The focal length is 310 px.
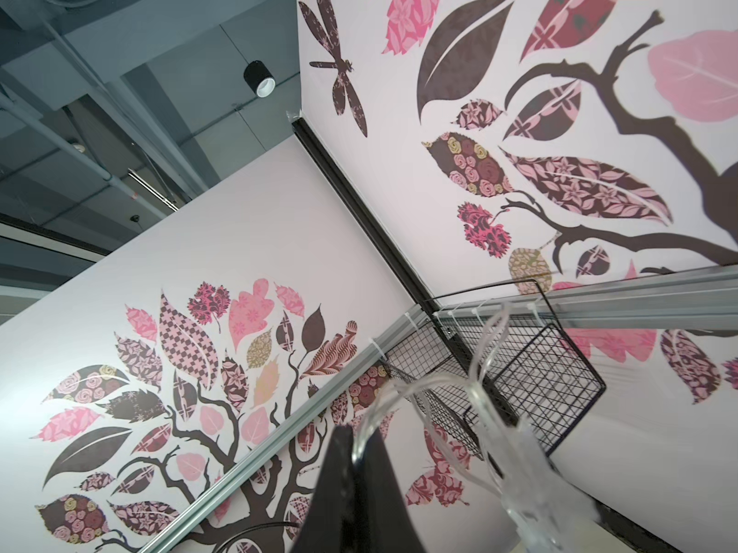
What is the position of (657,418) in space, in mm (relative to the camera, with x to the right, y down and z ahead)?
(339, 155, 385)

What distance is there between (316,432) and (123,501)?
1.223 ft

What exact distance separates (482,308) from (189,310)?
1.886 ft

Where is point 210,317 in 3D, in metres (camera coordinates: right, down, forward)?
(-0.337, 0.080, 0.646)

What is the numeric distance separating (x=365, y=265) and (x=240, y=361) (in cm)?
33.1

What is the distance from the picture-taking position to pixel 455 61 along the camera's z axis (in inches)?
12.03

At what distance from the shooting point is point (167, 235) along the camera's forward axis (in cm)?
65.0

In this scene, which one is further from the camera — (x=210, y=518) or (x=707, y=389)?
(x=210, y=518)

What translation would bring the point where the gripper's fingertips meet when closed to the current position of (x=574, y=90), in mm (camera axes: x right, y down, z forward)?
(161, -182, 144)

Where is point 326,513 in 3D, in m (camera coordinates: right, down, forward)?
(-0.009, 0.045, 0.065)

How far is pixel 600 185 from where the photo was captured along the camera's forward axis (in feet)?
0.883

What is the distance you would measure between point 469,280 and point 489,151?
23.7 centimetres

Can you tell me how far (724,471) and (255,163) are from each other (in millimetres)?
851

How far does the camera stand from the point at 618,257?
297 millimetres

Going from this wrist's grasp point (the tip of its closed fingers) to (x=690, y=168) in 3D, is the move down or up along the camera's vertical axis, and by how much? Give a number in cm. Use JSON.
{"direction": "up", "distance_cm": 11.6}

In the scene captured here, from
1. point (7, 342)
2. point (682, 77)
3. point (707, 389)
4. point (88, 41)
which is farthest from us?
point (88, 41)

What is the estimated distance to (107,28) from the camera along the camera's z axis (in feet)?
4.807

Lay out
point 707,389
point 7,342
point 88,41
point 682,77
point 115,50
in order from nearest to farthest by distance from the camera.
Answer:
point 682,77 → point 707,389 → point 7,342 → point 88,41 → point 115,50

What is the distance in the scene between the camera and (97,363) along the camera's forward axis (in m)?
0.601

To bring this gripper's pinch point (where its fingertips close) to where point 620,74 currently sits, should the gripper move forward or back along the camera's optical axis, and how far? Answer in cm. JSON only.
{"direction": "forward", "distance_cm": 11.7}

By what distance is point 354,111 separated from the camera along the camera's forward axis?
1.681 feet

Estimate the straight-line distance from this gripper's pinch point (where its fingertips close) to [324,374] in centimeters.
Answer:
60.2

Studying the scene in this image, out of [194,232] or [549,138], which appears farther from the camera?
[194,232]

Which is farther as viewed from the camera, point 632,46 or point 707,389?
point 707,389

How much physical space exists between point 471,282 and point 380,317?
0.245 meters

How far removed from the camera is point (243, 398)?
0.639 m

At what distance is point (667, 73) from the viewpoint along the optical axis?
19.6 cm
